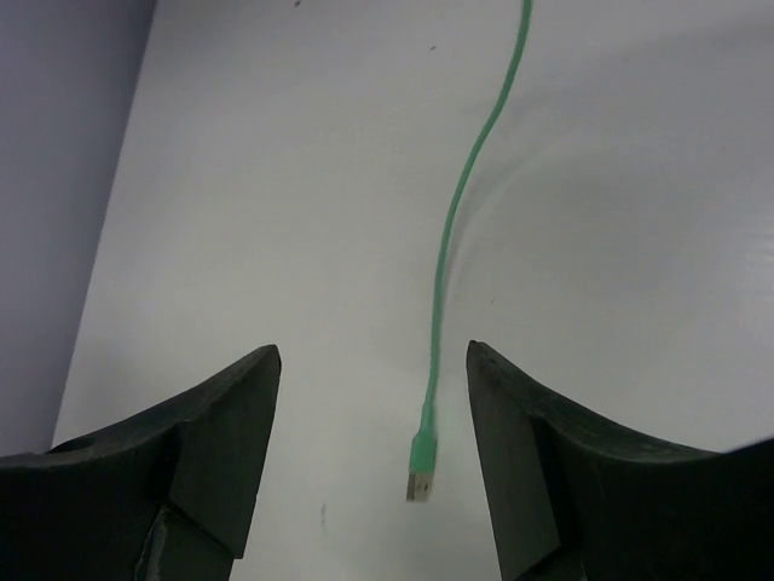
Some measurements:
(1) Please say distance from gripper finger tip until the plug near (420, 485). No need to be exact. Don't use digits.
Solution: ten centimetres
